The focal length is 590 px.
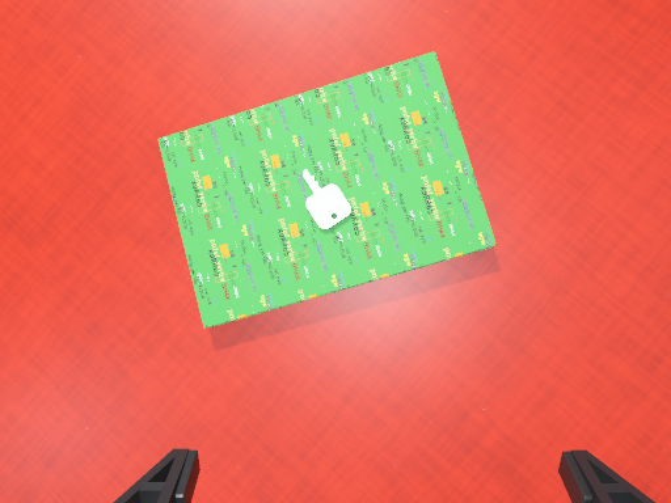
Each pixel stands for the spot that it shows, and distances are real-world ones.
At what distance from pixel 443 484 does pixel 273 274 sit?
0.606 ft

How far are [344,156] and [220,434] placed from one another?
0.711 feet

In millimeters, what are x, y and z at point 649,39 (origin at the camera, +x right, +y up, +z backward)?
(221, 149, -412)

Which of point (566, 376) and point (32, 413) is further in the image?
point (32, 413)

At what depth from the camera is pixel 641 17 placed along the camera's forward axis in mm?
415

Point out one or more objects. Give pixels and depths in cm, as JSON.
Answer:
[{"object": "book", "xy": [347, 147], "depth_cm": 41.5}, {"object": "key", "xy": [325, 203], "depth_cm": 40.9}]

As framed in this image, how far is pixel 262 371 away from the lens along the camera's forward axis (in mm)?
420

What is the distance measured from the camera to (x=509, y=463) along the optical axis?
1.294ft

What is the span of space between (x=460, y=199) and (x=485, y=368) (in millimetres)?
117

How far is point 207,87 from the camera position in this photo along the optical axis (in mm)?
448

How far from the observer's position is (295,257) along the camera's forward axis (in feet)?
1.35

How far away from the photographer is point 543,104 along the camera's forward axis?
416 mm

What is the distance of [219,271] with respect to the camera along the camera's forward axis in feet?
1.37

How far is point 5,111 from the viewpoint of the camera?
466mm

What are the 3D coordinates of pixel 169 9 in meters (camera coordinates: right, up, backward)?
(-0.130, 0.189, -0.458)

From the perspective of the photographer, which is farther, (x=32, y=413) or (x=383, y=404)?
(x=32, y=413)

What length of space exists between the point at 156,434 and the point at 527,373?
0.27 m

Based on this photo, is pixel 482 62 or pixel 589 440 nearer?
pixel 589 440
